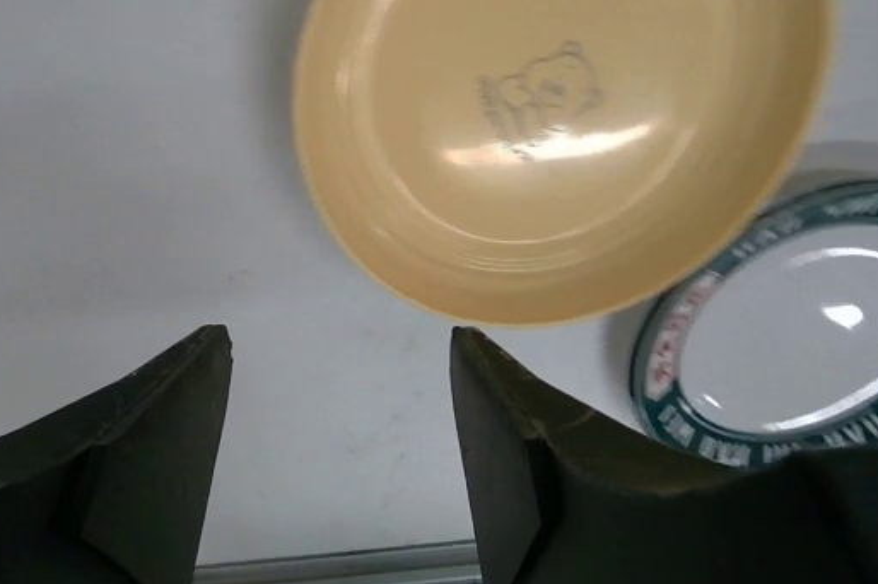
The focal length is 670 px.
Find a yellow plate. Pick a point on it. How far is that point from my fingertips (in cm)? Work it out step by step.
Where the fingertips would meet: at (335, 340), depth ~ 14.9 cm
Yellow plate: at (564, 48), depth ~ 25.3 cm
Forward = object depth - fingertip depth = 25.3 - 14.9 = 10.4 cm
Right of the fingertips ~ 8.3 cm
Down from the fingertips ~ -10.0 cm
Total distance = sqrt(forward**2 + right**2 + down**2) = sqrt(10.4**2 + 8.3**2 + (-10.0)**2) = 16.6 cm
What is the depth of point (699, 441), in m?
0.363
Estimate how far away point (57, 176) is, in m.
0.287
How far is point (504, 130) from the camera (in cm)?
26.9
